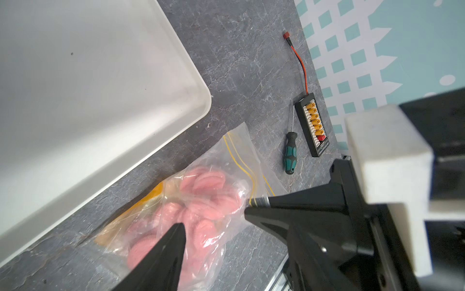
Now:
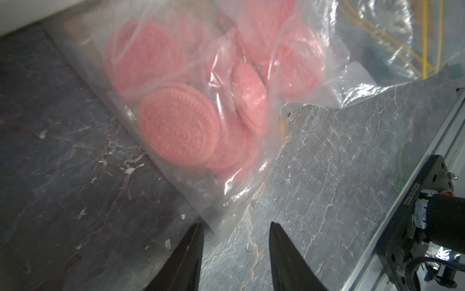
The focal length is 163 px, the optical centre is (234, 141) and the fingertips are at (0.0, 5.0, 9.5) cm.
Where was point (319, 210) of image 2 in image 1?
[248, 252]
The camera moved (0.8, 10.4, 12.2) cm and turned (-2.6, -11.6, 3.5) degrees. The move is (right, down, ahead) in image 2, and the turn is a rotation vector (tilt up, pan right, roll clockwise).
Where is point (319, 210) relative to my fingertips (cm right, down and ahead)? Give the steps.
Match in image 1: (248, 252)
Lens distortion: small, but non-square pixels can throw off triangulation
Estimated depth ≈ 16.9 cm
Right of the camera ≈ 8.8 cm
Down from the camera ≈ 6.7 cm
From the fingertips = (right, down, depth) - fingertips = (8.8, 6.7, 16.9) - (0.0, 5.0, 9.5) = (8.8, 1.7, 7.4) cm
Would the fingertips close on that exact spot? no
